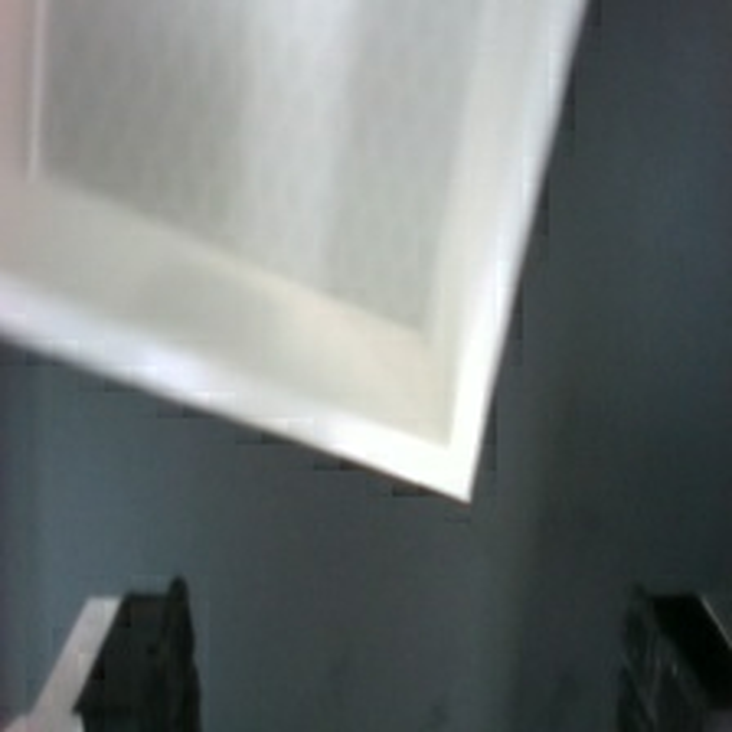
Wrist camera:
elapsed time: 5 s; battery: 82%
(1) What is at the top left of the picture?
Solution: A pale, rectangular object with a raised rim
(2) what is distance of the spot at [674, 495] to the camera
Answer in cm. Reply in plain English.
Solution: I'd estimate 15 cm.
(3) depth of the tray seen at [279, 197]
Answer in cm. Reply in plain English.
Solution: 12 cm or so.
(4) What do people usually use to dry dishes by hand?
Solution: A dish towel
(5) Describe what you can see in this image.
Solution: A blurry close-up shows the corner of a white, rimmed rectangular object against a dark grey-blue surface, with dark gripper fingers at the bottom corners.
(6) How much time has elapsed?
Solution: 5 s
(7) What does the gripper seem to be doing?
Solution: It may be moving near the pale object, but the exact task isn't clear.
